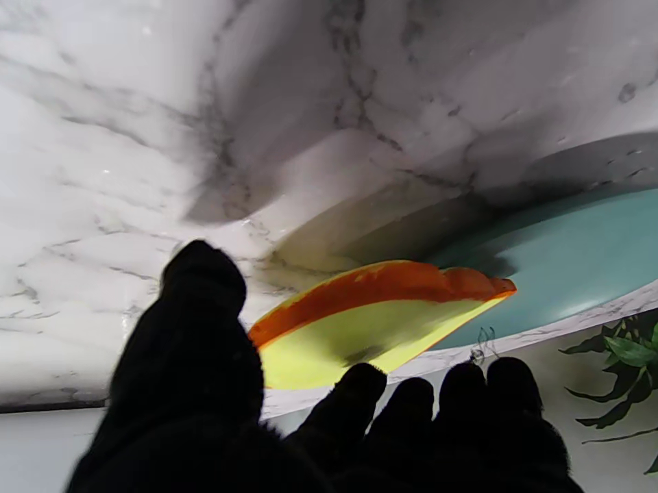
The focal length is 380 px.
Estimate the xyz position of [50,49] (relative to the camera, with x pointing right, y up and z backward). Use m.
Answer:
(-0.050, 0.036, -0.073)

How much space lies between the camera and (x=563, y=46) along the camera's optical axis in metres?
0.087

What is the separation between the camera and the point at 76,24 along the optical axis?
70 mm

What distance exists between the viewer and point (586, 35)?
0.085m

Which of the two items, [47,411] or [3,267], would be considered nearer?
[3,267]

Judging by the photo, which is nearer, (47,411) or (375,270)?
(375,270)

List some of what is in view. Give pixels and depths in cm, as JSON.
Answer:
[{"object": "slice", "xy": [369, 322], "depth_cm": 11.7}]

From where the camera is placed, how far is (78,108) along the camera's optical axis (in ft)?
0.275

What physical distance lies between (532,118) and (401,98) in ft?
0.142

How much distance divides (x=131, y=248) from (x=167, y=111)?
6.0 centimetres

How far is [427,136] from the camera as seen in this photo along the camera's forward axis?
4.20 inches

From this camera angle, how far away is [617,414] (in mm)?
568

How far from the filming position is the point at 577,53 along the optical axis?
0.090 meters

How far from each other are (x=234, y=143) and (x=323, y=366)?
0.292 ft

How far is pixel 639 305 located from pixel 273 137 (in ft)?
1.462

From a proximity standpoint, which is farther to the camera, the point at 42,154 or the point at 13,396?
the point at 13,396

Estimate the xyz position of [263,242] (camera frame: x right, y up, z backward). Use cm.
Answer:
(-2.4, 0.1, -14.0)

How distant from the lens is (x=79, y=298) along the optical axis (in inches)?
6.04
